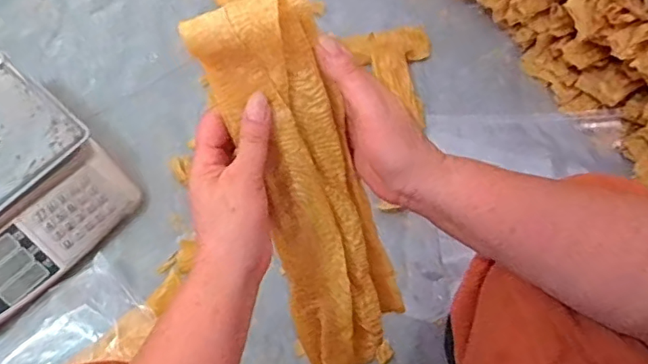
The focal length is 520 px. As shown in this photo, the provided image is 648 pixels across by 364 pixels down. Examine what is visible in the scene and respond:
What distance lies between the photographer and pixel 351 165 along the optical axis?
41.7 cm

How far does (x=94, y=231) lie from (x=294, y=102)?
59.1 centimetres

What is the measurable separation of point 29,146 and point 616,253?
32.14 inches

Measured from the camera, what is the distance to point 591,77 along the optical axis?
38.72 inches

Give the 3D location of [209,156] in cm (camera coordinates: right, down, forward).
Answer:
(-8.3, -1.8, 37.7)

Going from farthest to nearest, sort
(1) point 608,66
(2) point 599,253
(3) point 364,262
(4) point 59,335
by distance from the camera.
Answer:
(1) point 608,66, (4) point 59,335, (3) point 364,262, (2) point 599,253

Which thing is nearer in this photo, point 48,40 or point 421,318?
point 421,318

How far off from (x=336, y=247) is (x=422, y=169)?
0.11 m

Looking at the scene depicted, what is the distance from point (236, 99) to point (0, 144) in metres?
0.63

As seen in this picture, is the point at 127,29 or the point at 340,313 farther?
the point at 127,29

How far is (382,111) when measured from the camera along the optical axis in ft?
1.16

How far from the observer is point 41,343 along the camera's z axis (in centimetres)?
78.7

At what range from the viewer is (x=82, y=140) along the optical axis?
827 mm

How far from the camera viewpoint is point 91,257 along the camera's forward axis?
0.83m

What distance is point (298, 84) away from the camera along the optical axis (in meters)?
0.38

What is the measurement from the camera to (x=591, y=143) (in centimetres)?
97.3

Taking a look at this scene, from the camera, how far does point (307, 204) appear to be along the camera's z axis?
41.4cm

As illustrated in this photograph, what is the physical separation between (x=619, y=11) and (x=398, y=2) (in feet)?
1.37

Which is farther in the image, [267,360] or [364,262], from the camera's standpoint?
[267,360]

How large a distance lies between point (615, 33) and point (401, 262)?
1.730 feet

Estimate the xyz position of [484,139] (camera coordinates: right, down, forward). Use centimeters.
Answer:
(29.2, -7.7, 97.1)

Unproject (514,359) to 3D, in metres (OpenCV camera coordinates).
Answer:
(0.162, 0.151, 0.445)

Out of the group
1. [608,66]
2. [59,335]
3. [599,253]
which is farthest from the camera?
[608,66]
